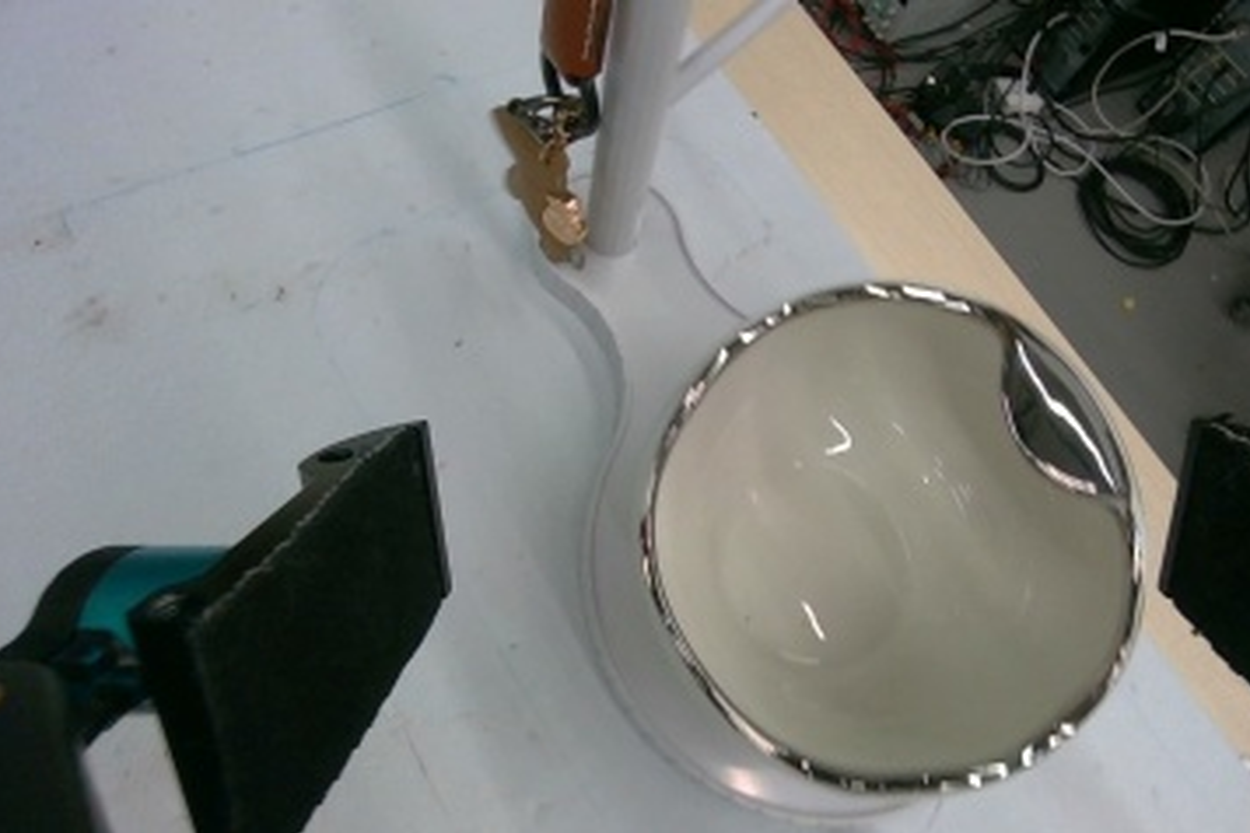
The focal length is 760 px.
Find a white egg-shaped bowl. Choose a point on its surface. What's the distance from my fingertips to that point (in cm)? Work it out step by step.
Where the fingertips would meet: pixel (781, 463), depth ≈ 11.2 cm
White egg-shaped bowl: pixel (887, 540), depth ≈ 26.4 cm
Ahead = object depth − fingertip depth = 26.4 − 11.2 = 15.2 cm
Right of the fingertips ≈ 4.9 cm
Down from the fingertips ≈ 3.6 cm
Distance = √(ahead² + right² + down²) = √(15.2² + 4.9² + 3.6²) = 16.4 cm
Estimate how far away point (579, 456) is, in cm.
26.9
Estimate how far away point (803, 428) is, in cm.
25.2
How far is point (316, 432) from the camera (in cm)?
25.1
